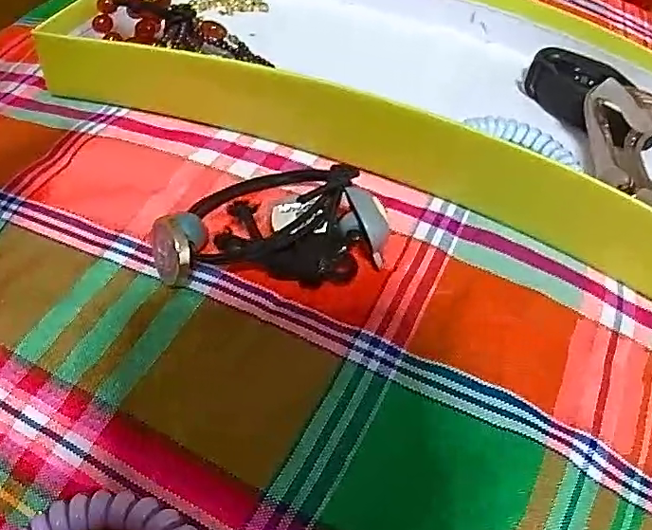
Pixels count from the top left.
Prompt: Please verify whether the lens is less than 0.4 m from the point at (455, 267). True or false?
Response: True

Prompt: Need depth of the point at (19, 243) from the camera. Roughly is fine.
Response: 0.18 m

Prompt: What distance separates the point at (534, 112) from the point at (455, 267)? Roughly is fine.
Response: 0.11 m

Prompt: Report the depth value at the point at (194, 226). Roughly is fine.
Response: 0.17 m

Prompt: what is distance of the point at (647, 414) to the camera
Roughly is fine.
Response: 0.15 m

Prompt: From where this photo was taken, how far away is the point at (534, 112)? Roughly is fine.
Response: 0.25 m

